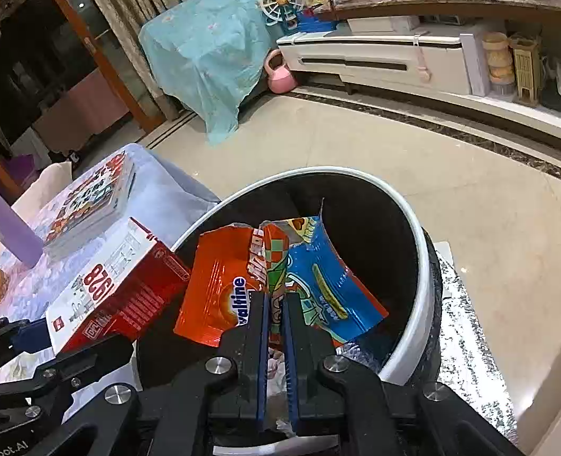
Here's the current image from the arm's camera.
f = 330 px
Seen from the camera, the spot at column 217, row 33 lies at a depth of 1591 mm.
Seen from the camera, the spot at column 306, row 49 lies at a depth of 1426 mm.
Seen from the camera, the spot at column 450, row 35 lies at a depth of 773 mm.
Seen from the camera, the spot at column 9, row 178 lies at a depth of 2057 mm.
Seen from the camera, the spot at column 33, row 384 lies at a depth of 89 mm.
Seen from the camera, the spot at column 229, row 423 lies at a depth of 66 mm.
